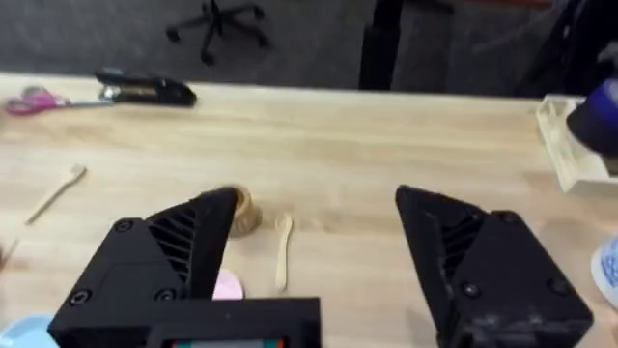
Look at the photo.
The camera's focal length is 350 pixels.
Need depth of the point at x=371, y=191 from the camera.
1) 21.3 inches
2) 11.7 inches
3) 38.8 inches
1
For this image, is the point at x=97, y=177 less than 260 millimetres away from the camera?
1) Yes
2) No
2
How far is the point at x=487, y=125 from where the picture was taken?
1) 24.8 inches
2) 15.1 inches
1
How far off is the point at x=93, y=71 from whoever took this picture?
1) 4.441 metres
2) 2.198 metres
2
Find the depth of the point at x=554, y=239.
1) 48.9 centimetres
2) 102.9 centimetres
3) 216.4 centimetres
1
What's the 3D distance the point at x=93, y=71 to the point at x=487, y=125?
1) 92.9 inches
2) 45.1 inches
1
